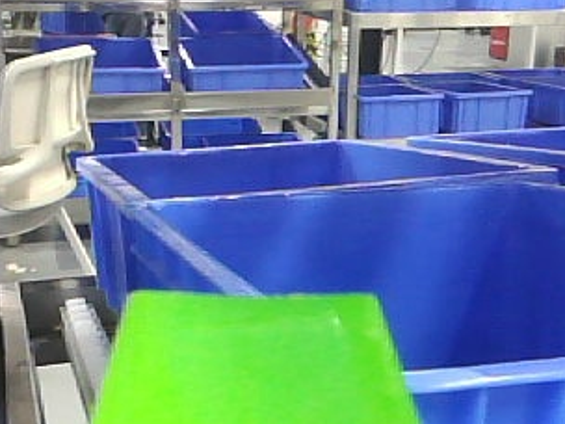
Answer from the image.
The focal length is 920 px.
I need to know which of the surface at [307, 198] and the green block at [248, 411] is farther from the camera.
the surface at [307, 198]
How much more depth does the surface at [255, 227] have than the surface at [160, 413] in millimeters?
555 millimetres
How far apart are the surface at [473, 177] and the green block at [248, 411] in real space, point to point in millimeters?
636 millimetres
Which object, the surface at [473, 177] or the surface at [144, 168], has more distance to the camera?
the surface at [144, 168]
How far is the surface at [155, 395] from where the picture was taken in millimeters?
94 millimetres
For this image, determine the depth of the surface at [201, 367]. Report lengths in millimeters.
100 millimetres
